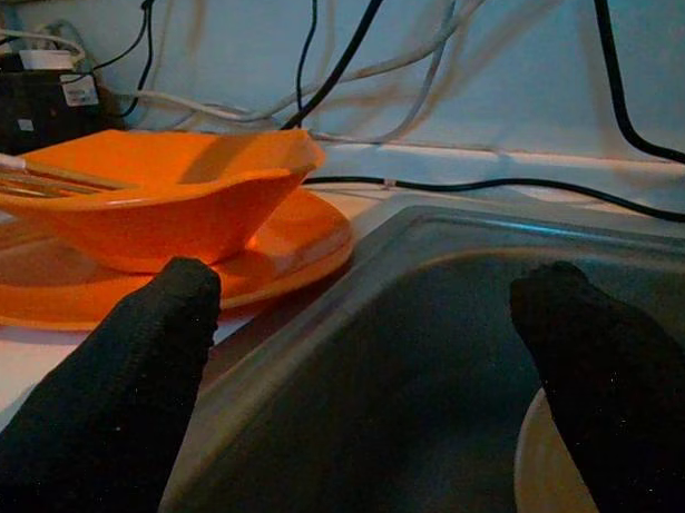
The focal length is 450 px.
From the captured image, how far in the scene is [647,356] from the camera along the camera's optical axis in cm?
6.9

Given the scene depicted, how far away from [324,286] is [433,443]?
0.455 ft

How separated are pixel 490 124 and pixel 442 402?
22.5 centimetres

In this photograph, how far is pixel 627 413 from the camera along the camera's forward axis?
0.223 feet

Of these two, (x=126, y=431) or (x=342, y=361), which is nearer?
(x=126, y=431)

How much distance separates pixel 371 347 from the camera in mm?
229

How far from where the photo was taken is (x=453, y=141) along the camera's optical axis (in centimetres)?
38.8

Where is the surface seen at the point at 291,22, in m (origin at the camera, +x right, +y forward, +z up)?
(-0.048, 0.413, 0.218)

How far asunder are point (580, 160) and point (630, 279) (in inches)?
4.66

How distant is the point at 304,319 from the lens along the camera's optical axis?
0.207m

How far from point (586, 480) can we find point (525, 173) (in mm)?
317

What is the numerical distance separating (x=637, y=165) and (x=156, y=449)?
36.2cm

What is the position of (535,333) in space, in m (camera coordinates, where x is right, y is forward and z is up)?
(0.041, 0.095, -0.016)

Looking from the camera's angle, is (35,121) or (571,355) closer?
(571,355)

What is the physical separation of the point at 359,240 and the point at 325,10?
23.2 centimetres

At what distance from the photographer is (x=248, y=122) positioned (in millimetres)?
461

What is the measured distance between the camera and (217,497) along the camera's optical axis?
5.49 inches

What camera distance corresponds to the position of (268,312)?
0.689 feet

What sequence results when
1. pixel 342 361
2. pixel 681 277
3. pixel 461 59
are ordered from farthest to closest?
pixel 461 59
pixel 681 277
pixel 342 361

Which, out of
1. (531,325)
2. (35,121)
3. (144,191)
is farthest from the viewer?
(35,121)

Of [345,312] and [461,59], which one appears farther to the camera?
[461,59]

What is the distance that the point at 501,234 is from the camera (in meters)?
0.300

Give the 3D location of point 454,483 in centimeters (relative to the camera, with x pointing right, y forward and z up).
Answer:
(7.3, 29.1, -14.6)
